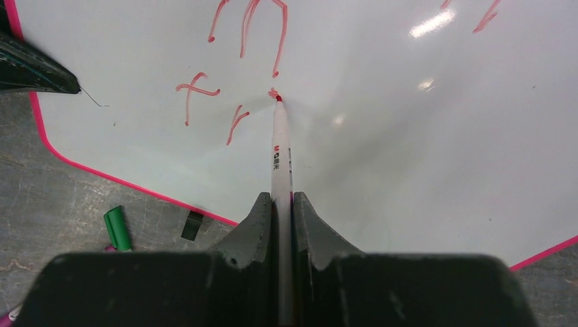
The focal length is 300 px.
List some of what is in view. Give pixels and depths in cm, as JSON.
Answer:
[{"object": "red marker", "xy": [279, 153], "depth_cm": 14.9}]

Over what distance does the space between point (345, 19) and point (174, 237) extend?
0.248m

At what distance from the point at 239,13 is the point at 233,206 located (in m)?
0.160

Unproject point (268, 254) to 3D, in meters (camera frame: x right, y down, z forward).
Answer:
(-0.005, 0.023, 0.074)

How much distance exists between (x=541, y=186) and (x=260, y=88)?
20.1cm

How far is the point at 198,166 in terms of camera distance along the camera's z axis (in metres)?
0.235

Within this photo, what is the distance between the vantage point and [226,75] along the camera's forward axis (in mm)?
178

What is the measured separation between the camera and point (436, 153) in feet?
0.633

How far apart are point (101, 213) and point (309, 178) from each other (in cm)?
20.1

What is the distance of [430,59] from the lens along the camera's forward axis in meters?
0.154

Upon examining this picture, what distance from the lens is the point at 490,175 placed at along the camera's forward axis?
0.199 m

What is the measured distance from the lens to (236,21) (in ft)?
0.511

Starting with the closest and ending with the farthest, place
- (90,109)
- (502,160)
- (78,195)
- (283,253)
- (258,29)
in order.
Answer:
(283,253)
(258,29)
(502,160)
(90,109)
(78,195)

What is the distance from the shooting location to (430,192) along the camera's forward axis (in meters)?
0.216

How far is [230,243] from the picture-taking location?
0.270ft

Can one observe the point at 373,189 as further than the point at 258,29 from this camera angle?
Yes

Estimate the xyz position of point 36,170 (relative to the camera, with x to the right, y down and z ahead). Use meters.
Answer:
(-0.226, 0.005, 0.263)

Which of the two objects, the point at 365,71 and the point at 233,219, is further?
the point at 233,219
